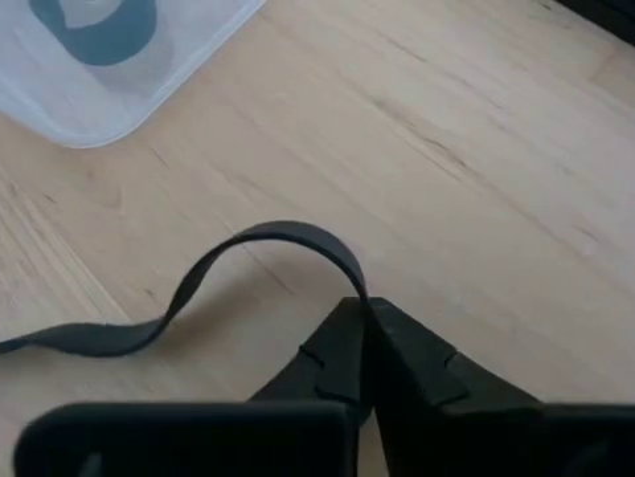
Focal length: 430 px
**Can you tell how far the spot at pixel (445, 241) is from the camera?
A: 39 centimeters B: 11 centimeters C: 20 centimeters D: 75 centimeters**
B

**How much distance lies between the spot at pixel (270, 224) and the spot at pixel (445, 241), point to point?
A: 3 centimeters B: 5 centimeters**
B

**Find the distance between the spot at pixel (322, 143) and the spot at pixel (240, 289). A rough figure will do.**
5 centimeters

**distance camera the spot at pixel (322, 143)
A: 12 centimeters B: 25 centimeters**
A

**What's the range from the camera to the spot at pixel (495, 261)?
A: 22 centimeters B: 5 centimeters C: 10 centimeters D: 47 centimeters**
C

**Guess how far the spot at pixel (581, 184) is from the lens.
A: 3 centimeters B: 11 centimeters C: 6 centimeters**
B

